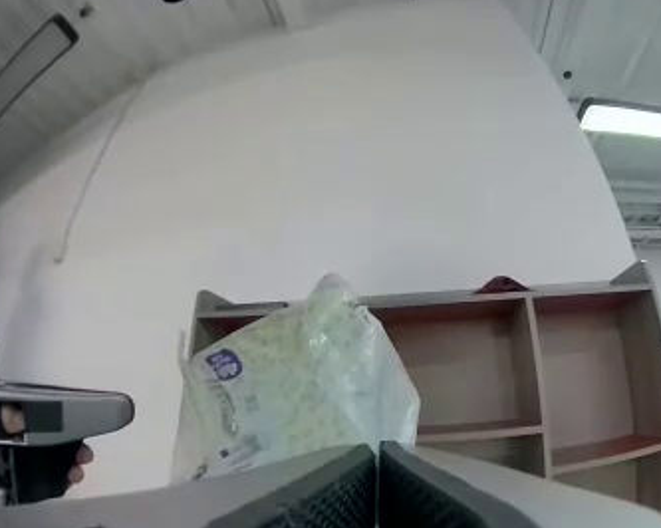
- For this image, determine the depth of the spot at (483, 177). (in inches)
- About 14.2 inches from the camera.
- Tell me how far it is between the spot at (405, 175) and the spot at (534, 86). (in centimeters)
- Roughly 27.6 centimeters.
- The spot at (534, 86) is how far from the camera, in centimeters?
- That's 38.5 centimeters.
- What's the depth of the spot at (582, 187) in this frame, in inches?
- The depth is 11.6 inches.
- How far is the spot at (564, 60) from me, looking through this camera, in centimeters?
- I'd say 38.5 centimeters.
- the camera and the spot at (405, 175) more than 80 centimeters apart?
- No
